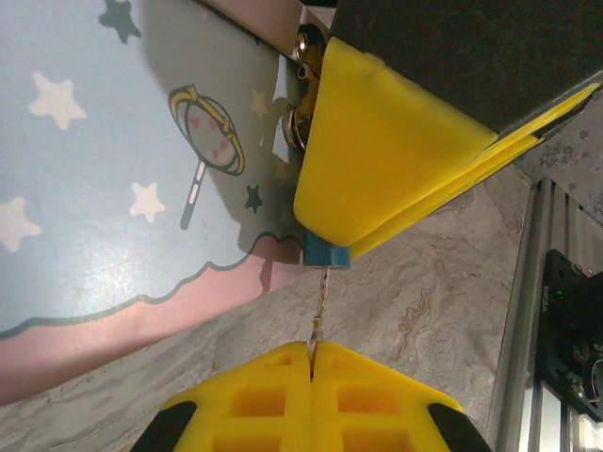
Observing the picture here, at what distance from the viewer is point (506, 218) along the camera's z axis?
1.489 feet

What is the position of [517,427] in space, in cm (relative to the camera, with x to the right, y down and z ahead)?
(15.8, 15.1, 27.4)

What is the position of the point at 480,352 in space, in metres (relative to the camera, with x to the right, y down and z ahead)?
(0.142, 0.103, 0.299)

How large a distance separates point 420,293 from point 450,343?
0.044m

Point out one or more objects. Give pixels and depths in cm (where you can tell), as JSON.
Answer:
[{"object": "metal rail", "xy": [528, 311], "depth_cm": 36.4}, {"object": "thin metal key", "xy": [320, 301]}, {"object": "cartoon lid", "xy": [113, 160]}, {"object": "small blue padlock", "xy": [327, 253], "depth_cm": 9.2}]

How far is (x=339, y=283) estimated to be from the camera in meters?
0.270

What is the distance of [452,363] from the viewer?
0.277 metres

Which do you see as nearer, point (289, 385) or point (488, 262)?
point (289, 385)

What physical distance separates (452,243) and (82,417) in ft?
1.074

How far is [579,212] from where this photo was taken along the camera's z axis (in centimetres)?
58.9

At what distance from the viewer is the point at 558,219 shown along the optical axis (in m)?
0.532

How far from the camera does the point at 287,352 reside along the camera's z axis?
0.273 ft

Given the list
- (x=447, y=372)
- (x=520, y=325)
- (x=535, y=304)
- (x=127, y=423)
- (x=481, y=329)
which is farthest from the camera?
(x=535, y=304)

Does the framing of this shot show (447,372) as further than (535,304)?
No

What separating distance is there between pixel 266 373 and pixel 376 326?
20.2 centimetres

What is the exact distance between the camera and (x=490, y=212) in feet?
1.454

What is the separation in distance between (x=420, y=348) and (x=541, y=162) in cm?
49.7

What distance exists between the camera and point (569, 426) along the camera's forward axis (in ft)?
0.984
